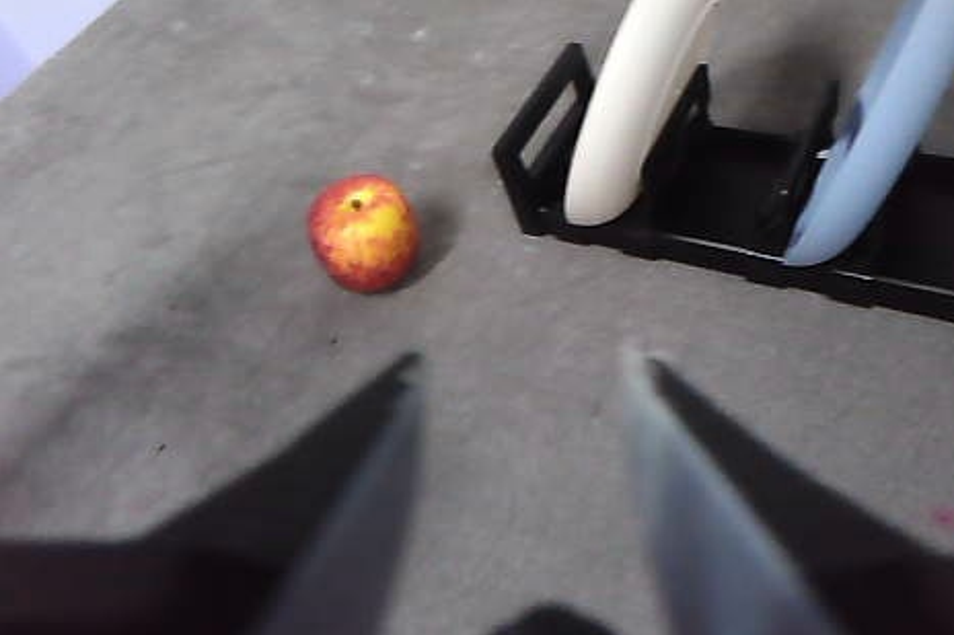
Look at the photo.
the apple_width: 67 mm
